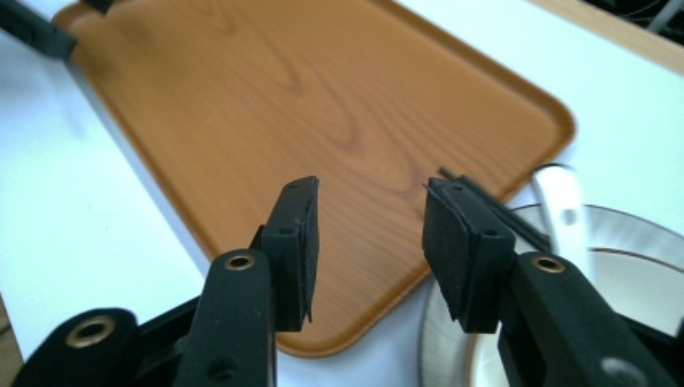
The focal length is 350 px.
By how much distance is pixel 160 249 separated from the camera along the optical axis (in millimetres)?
201

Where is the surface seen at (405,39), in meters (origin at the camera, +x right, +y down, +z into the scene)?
(0.058, -0.138, 0.314)

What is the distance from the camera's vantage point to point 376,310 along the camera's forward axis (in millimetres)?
185

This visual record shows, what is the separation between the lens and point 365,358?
174mm

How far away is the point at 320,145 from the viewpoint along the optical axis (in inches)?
9.61

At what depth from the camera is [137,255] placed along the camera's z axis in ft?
0.649

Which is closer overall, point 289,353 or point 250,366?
point 250,366

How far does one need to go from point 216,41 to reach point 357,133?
161 mm

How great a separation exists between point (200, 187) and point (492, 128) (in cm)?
21.0

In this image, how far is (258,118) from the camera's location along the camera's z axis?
25.7 cm

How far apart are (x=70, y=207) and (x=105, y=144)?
0.050 m

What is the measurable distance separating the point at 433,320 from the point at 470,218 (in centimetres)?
9.8

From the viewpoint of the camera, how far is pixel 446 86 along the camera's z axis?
28.2 cm

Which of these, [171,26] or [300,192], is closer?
[300,192]

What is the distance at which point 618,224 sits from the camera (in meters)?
0.190

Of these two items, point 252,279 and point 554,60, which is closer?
point 252,279

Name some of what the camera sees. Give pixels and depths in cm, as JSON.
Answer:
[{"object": "tray", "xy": [323, 97], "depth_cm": 27.0}, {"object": "plate", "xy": [629, 242], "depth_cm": 19.0}]

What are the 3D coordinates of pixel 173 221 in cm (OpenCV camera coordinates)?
(-10.1, 1.7, 21.0)
